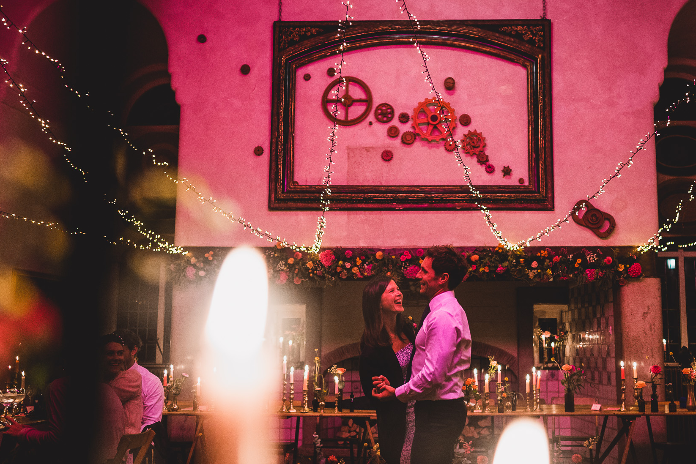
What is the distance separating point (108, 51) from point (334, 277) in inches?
214

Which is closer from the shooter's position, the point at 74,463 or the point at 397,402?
the point at 74,463

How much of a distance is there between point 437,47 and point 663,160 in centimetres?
458

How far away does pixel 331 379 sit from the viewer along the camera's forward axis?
904 centimetres

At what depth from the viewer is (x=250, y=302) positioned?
757 cm

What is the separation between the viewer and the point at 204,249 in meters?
7.50

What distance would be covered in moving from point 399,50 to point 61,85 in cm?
434

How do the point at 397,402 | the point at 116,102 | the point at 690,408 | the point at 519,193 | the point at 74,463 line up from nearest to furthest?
the point at 74,463 → the point at 397,402 → the point at 690,408 → the point at 519,193 → the point at 116,102

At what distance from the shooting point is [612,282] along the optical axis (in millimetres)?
7122

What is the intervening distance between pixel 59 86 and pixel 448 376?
282 inches

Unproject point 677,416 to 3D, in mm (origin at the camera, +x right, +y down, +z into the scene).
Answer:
(3272, 1834, 6010)

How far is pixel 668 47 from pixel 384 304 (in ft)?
24.3

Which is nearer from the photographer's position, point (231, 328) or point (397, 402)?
point (397, 402)

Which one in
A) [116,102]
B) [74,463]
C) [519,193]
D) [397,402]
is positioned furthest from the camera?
[116,102]

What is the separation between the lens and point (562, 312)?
30.7ft

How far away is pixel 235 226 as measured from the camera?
24.6 feet

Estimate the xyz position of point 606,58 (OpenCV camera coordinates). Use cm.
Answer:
(305, -204, 735)

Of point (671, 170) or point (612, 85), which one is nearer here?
point (612, 85)

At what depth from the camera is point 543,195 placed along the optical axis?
7206mm

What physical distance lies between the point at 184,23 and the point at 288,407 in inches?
187

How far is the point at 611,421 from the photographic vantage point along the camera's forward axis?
775 centimetres

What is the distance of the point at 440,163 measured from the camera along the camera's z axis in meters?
7.43

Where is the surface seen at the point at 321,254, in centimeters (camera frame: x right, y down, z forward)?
(-28, 25, 713)
